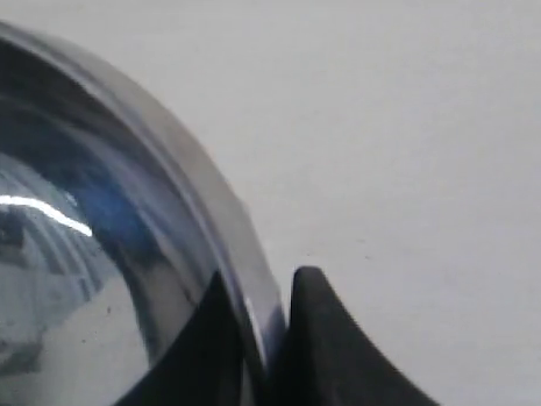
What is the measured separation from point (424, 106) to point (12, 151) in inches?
5.40

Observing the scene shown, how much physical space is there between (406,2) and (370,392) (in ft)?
0.552

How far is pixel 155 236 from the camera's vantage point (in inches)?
5.68

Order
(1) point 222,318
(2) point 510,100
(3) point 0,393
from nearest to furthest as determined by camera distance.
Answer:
(1) point 222,318 < (3) point 0,393 < (2) point 510,100

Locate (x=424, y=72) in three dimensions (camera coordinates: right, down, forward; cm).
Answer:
(5.6, -4.7, 20.6)

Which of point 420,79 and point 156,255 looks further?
point 420,79

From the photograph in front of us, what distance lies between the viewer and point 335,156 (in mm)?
211

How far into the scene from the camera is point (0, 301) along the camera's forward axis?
14.4 centimetres

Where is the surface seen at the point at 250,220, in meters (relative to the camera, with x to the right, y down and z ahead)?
(-0.007, 0.006, 0.215)

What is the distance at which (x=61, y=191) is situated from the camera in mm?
145

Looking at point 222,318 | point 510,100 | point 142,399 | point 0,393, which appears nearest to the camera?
point 142,399

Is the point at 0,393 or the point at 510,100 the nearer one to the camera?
the point at 0,393

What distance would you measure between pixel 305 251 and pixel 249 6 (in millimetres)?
96

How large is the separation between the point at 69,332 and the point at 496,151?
0.150 meters

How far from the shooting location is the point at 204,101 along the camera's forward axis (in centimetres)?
21.8

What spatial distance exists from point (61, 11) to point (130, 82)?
0.042m

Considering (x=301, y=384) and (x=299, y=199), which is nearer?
(x=301, y=384)

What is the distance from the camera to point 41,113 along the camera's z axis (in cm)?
14.3

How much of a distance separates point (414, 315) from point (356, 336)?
4.87 inches

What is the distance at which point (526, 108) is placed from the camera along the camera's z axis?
0.660 feet

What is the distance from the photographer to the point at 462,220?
20.4 cm

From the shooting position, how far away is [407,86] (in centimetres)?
20.7

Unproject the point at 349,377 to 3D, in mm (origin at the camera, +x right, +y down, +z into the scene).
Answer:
(10, 23, 78)
